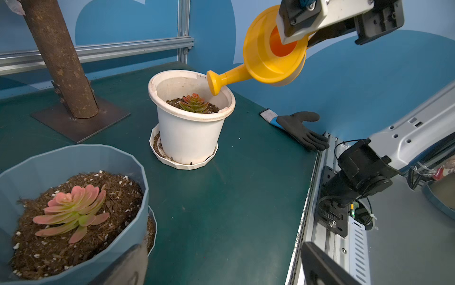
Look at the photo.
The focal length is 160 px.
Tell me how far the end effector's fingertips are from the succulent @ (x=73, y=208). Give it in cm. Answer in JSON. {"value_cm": 17.6}
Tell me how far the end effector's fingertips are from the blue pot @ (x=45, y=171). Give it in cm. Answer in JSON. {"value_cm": 22.2}
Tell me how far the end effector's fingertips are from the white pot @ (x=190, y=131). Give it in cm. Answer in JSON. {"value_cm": 22.1}
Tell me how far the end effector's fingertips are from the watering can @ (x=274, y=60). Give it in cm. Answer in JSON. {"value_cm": 24.5}
